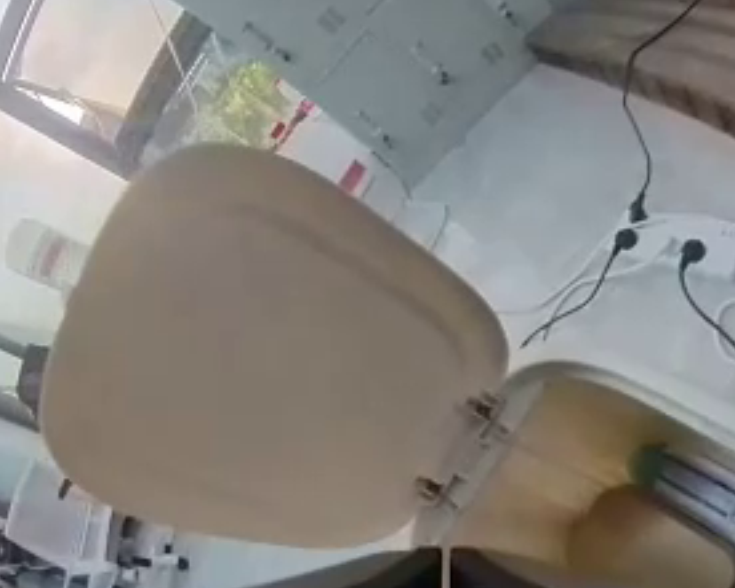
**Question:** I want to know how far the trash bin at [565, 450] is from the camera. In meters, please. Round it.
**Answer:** The depth is 0.31 m.

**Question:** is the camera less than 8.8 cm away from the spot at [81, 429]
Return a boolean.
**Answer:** False

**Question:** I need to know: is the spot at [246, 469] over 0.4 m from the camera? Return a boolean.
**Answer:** False

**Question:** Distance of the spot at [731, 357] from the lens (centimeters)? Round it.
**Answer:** I'd say 41 cm.

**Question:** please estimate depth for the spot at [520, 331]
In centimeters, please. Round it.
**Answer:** The camera is 77 cm from the spot at [520, 331].

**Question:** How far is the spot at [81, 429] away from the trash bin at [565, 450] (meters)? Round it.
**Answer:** Approximately 0.35 m.

